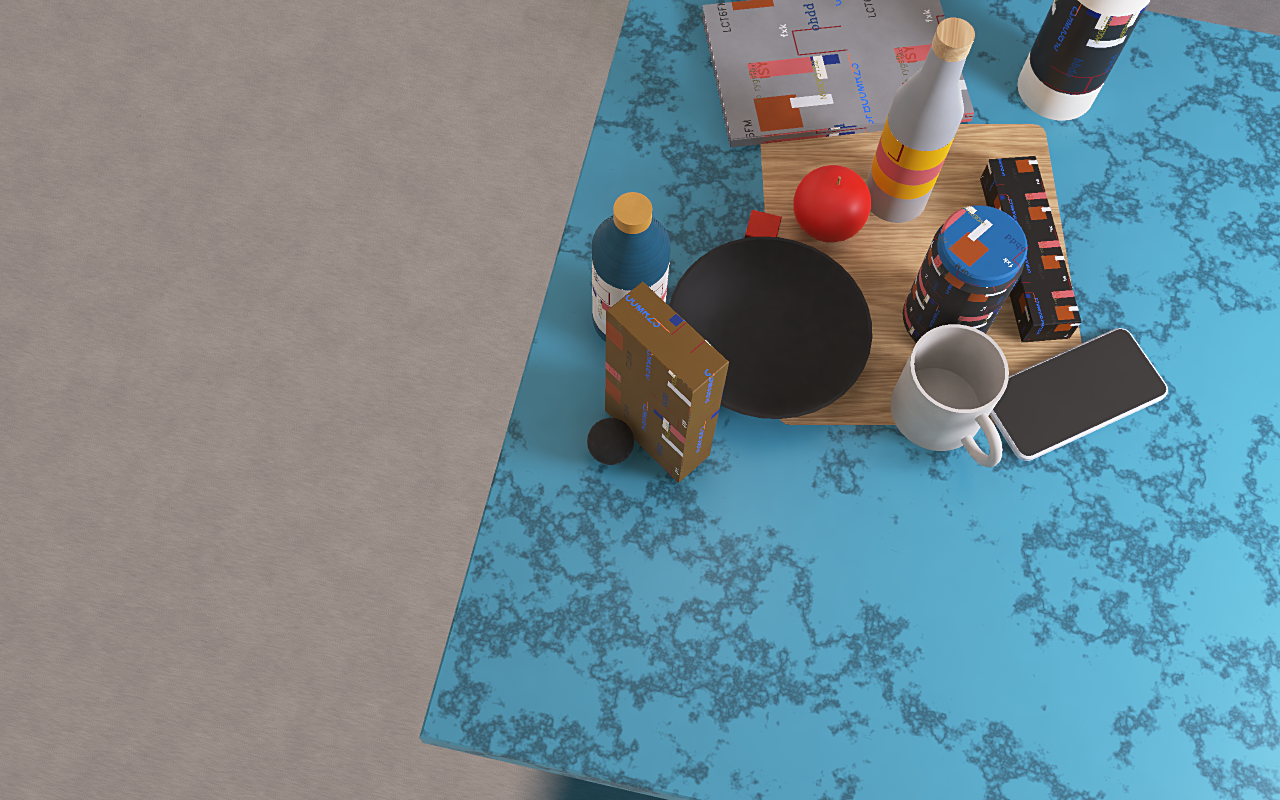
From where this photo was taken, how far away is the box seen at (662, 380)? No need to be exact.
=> Its depth is about 38 inches.
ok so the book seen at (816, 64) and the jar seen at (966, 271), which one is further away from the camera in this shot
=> The book, I'd say.
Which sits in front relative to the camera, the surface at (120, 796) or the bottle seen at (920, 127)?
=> It looks like the bottle seen at (920, 127) is nearer.
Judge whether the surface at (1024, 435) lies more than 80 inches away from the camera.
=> No.
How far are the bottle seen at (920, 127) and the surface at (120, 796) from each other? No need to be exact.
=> It's about 51 inches.
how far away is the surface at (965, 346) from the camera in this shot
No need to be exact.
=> Roughly 44 inches.
